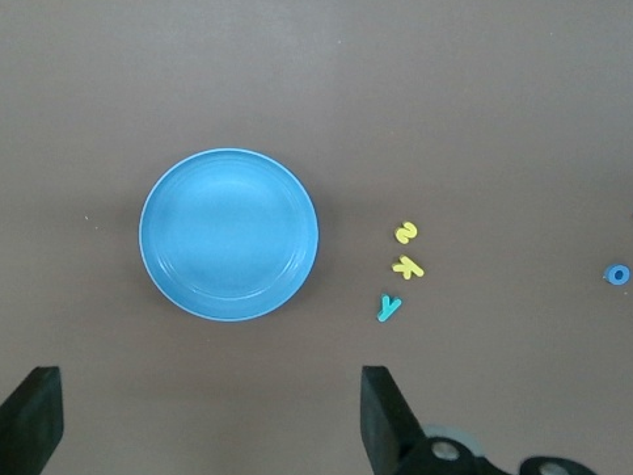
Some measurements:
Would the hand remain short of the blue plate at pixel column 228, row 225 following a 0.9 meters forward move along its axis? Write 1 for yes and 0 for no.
0
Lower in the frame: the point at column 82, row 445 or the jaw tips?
the point at column 82, row 445
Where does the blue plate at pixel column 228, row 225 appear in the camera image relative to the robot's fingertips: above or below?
above
